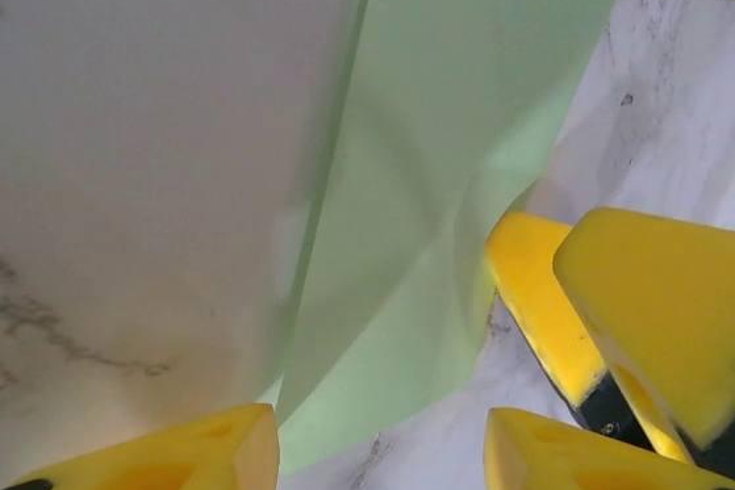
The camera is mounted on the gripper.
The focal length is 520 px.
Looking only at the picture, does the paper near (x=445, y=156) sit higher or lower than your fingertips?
higher
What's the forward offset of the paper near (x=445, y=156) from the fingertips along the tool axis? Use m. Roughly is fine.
0.05 meters
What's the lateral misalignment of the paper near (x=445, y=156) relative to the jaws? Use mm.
14 millimeters to the right
